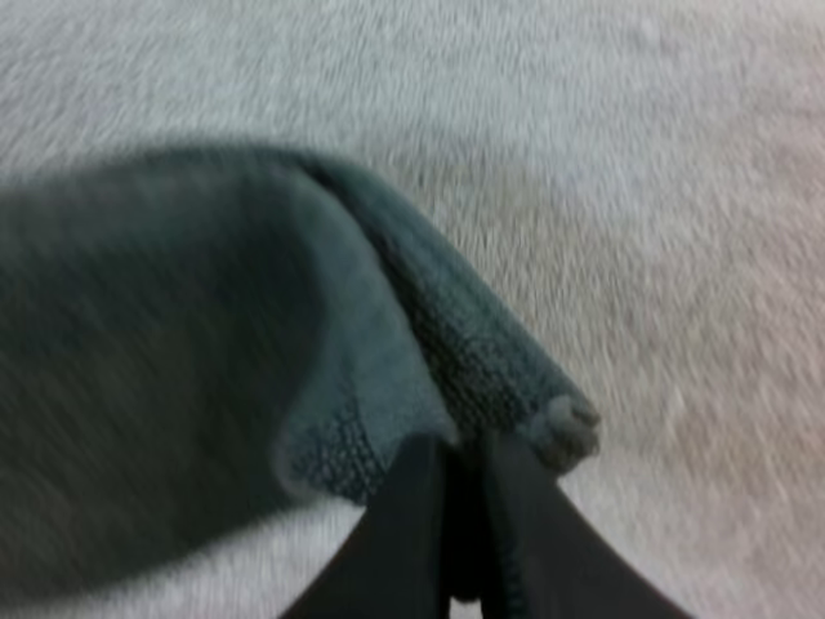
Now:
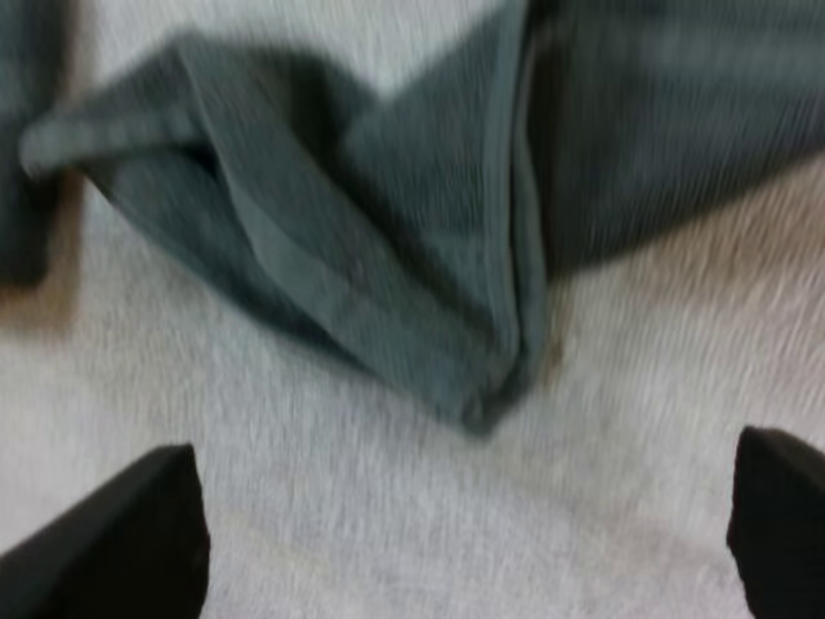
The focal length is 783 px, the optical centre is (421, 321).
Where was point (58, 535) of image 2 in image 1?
on the gripper
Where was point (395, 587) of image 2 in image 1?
out of view
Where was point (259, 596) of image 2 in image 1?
out of view
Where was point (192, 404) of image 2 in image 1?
out of view
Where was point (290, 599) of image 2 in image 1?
out of view
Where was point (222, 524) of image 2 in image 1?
out of view
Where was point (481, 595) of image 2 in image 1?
out of view
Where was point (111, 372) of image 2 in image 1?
out of view
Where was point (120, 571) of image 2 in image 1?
on the gripper
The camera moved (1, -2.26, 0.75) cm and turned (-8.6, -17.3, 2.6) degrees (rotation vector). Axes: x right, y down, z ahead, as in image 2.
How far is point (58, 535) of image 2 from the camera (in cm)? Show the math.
In image 1: it moves with the camera, so can't triangulate
Depth by eye ≈ 7.8 cm
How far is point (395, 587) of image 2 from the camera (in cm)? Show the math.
In image 1: out of view, so can't triangulate
Depth by eye ≈ 31.8 cm
